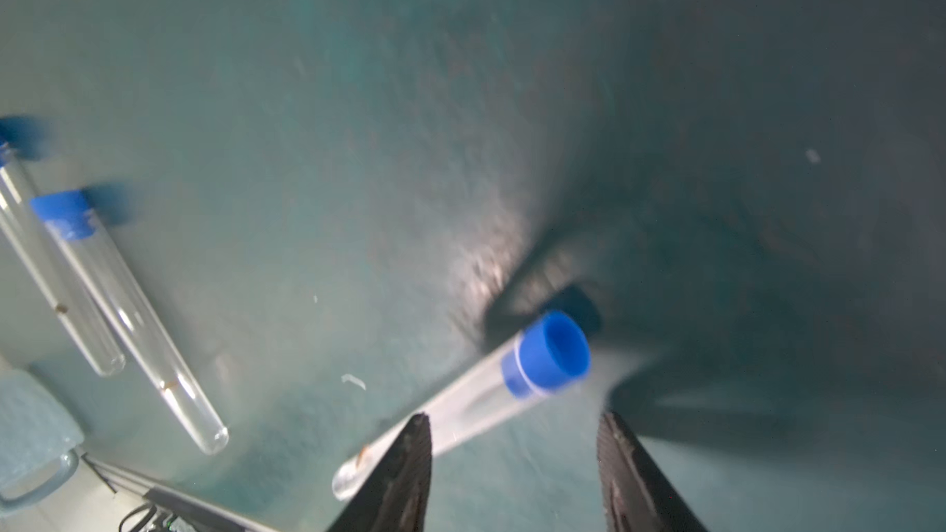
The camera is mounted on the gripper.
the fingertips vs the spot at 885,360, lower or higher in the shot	Lower.
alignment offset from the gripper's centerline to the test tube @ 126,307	Left 207 mm, then down 28 mm.
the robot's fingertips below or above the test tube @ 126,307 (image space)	Below.
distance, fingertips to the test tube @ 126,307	227 mm.
